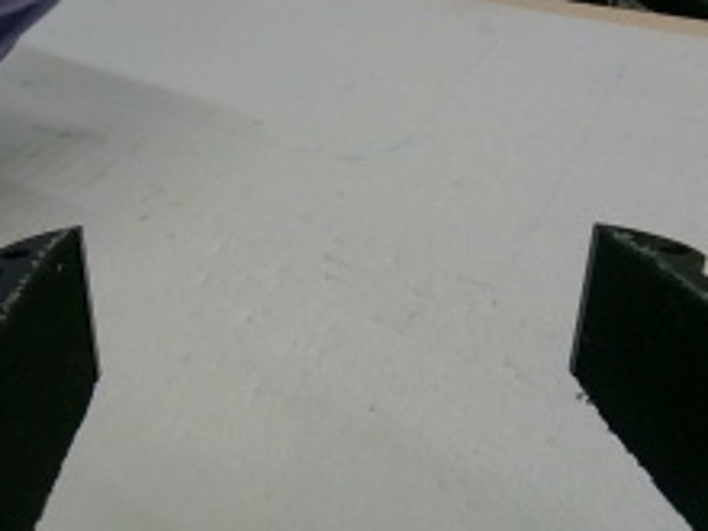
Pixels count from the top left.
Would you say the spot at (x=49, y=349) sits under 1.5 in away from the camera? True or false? false
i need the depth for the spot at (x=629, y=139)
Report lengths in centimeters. Somewhere near 33.8 cm.
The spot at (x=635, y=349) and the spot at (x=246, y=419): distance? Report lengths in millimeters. Somewhere around 142 mm.
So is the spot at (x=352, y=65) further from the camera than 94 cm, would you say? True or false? false
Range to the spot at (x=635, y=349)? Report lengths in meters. It's 0.101 m away.
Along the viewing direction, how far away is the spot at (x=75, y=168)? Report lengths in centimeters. I'd say 32.8 cm.
